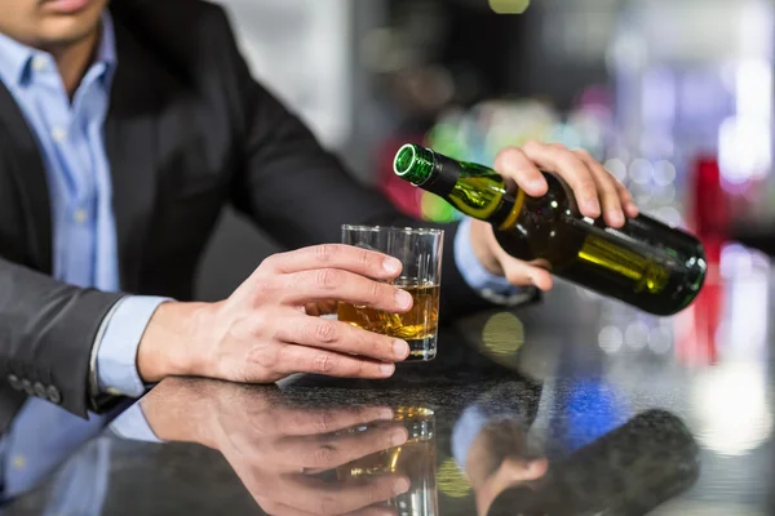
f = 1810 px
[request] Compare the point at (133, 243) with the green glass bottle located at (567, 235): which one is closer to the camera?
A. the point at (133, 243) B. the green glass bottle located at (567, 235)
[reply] B. the green glass bottle located at (567, 235)
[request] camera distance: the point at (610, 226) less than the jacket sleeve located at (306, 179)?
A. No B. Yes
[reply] B. Yes
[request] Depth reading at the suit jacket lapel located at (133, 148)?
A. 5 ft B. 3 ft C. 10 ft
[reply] A. 5 ft
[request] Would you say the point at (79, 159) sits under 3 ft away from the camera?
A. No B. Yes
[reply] A. No
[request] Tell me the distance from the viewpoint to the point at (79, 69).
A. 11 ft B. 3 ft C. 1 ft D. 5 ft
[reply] D. 5 ft
